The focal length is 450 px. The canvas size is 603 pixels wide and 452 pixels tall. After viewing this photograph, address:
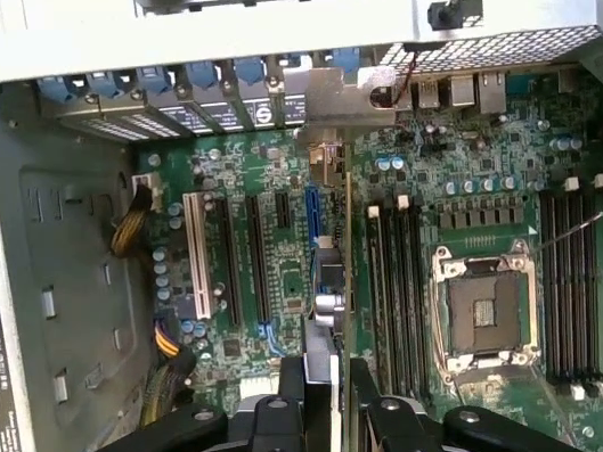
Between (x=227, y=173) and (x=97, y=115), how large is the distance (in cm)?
11.4

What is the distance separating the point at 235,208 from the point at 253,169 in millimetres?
30

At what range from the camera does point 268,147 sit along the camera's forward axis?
0.309 meters

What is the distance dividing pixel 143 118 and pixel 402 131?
0.166 m

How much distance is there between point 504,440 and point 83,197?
0.726 feet

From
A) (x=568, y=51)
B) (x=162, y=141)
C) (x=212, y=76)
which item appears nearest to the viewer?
(x=212, y=76)

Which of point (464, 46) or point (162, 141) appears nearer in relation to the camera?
point (464, 46)

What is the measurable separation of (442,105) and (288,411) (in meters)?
0.248

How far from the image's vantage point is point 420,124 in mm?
309

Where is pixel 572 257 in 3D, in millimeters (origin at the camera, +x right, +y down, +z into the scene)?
(190, 23, 317)

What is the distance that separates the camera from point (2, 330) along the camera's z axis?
0.165m

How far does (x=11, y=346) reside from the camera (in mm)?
165

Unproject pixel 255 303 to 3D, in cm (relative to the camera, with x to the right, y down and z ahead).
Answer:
(-3.2, 5.4, 31.2)

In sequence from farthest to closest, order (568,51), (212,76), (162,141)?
(162,141), (568,51), (212,76)

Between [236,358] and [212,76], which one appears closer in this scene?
[212,76]

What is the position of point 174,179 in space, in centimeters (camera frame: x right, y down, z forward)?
(-8.8, -3.2, 30.8)

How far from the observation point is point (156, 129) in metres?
0.261

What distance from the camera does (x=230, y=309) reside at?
31.0 centimetres

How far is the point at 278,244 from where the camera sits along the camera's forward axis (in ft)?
1.026

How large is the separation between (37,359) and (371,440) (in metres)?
0.144

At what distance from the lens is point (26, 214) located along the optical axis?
0.182m

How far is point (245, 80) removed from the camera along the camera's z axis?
0.632 feet
